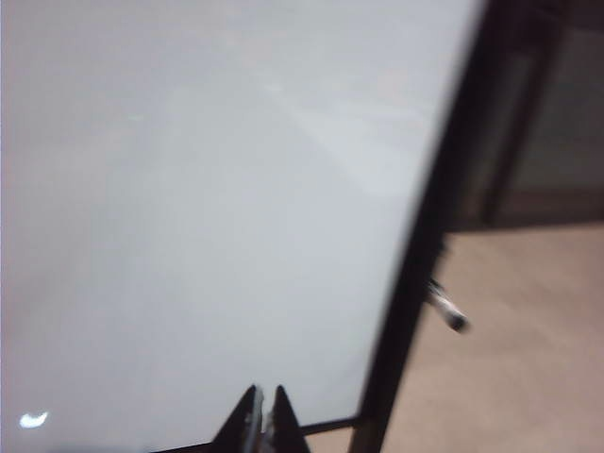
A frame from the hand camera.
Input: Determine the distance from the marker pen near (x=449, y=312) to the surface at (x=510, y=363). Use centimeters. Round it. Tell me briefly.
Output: ~145 cm
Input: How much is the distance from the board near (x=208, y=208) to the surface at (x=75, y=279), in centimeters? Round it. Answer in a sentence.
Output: That's roughly 11 cm.
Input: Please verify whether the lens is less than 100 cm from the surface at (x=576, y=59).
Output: no
